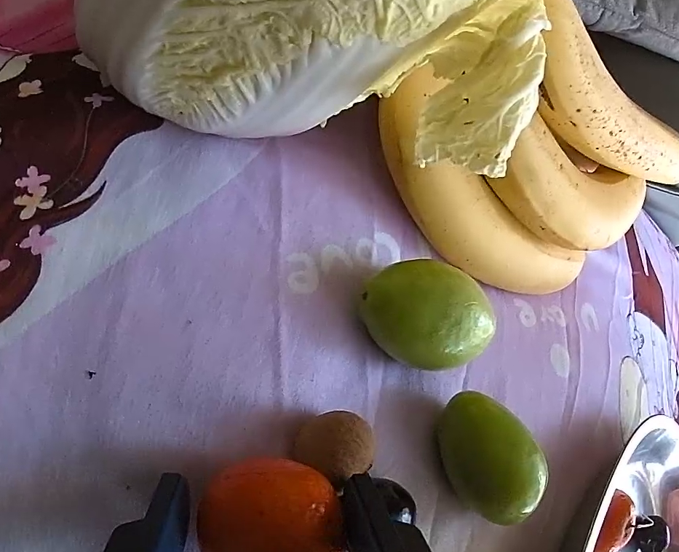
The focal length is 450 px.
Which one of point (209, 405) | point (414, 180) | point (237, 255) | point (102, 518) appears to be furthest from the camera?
point (414, 180)

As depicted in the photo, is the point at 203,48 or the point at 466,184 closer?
the point at 203,48

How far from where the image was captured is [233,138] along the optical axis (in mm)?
157

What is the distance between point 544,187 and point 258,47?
0.118 meters

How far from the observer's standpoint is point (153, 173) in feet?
0.460

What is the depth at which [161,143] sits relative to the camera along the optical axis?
14.7 cm

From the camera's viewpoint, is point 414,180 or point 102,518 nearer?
point 102,518

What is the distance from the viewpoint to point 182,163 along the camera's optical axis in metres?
0.147

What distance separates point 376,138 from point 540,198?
76 mm

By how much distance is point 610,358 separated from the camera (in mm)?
248

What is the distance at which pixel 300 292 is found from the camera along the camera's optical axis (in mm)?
149

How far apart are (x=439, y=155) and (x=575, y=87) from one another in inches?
3.05

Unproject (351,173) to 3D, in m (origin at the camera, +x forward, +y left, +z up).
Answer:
(0.180, -0.006, 0.042)

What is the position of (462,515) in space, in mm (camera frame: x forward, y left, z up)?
(155, -53, -91)

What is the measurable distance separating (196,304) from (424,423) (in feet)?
0.308

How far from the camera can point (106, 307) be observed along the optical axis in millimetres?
117

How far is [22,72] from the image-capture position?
5.09 inches

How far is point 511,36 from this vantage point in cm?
9.4

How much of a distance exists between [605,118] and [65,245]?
0.200 m

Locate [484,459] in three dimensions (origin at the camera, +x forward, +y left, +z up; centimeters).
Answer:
(14.3, -5.3, -6.1)

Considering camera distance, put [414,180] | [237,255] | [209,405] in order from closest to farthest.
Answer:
1. [209,405]
2. [237,255]
3. [414,180]

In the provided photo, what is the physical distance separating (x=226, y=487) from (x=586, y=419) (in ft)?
0.667

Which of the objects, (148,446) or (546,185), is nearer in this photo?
(148,446)
